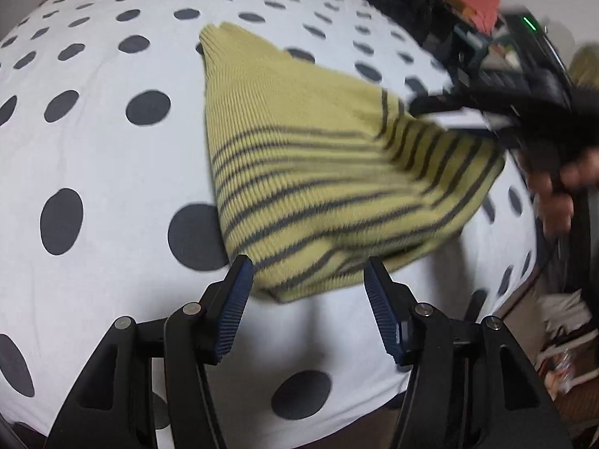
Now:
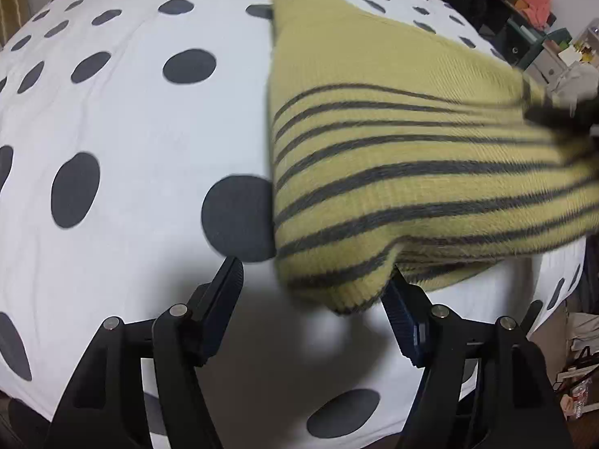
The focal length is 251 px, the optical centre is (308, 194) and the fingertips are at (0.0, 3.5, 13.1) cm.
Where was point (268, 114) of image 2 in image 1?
[208, 154]
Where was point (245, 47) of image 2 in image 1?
[194, 89]
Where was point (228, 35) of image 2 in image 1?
[179, 77]
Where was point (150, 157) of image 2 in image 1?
[122, 192]
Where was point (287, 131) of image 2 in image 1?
[222, 170]
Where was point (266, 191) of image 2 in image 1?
[214, 214]
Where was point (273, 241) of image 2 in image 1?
[225, 252]
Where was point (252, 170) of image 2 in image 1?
[203, 199]
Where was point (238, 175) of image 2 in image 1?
[193, 203]
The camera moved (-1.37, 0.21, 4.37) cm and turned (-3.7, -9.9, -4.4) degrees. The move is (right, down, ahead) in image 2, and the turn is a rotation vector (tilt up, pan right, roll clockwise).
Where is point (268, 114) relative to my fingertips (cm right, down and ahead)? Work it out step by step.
In image 1: (208, 154)
Lens distortion: too large to triangulate
Depth by eye: about 19.1 cm
Right of the camera: about -3.2 cm
Down from the camera: about -6.4 cm
Offset = (right, down, depth) - fingertips = (-3.2, -6.4, 19.1) - (0.0, 3.5, 13.1) = (-3.2, -9.9, 6.0) cm
Between the fingers? no
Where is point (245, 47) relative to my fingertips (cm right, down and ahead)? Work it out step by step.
In image 1: (194, 89)
Lens distortion: too large to triangulate
Depth by eye: about 22.8 cm
Right of the camera: about -6.7 cm
Down from the camera: about -15.7 cm
Offset = (right, down, depth) - fingertips = (-6.7, -15.7, 22.8) - (0.0, 3.5, 13.1) = (-6.7, -19.2, 9.7) cm
Between the fingers? no
